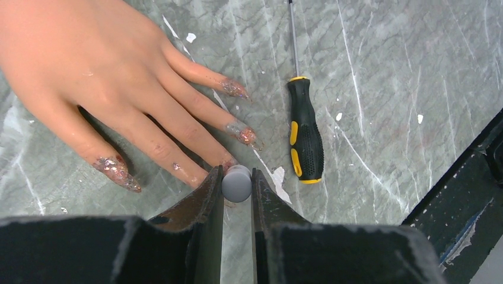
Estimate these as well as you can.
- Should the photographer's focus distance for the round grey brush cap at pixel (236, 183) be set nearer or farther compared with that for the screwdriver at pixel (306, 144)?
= nearer
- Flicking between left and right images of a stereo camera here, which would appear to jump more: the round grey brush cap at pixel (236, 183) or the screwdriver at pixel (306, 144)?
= the round grey brush cap
